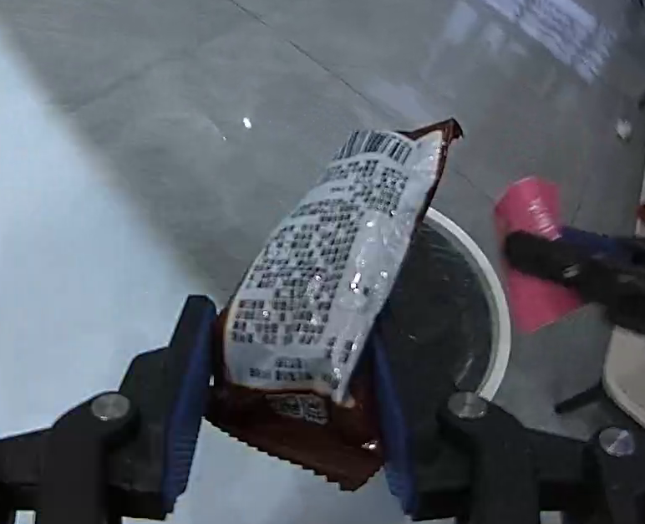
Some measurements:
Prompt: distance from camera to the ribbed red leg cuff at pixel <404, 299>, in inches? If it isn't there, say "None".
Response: None

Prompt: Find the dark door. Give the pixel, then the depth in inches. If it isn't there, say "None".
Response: None

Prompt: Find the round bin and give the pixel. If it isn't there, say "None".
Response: <491, 306>

